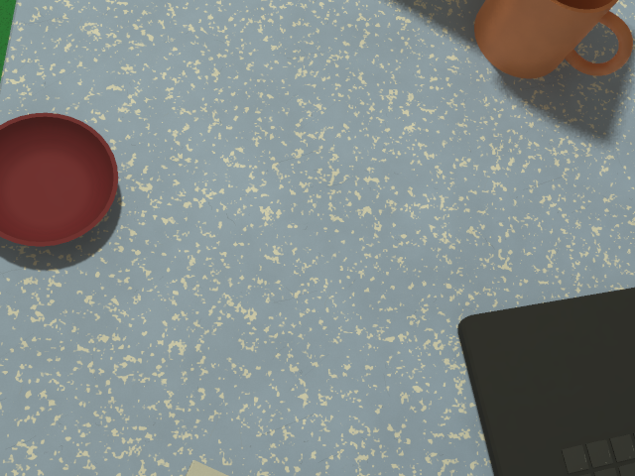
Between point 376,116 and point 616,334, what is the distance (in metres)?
0.242

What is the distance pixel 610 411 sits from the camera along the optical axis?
0.524 m

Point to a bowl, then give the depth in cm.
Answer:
(53,178), 51.0 cm

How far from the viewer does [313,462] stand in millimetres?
487

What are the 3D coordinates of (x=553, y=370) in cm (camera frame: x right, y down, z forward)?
(16.7, 9.4, 52.6)

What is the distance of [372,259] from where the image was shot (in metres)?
0.540

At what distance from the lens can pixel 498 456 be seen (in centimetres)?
49.9

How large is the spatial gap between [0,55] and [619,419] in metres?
1.395

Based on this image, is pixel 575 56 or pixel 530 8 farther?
pixel 575 56

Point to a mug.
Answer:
(547,35)

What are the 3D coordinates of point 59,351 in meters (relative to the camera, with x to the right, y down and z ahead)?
(-0.167, 0.073, 0.480)

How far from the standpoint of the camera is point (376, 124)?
0.575 metres

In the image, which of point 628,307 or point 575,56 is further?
point 575,56

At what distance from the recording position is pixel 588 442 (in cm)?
51.4

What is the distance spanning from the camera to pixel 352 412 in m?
0.502

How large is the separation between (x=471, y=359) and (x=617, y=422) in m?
0.113

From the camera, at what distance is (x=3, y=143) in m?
0.500

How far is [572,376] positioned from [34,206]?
39.2 centimetres
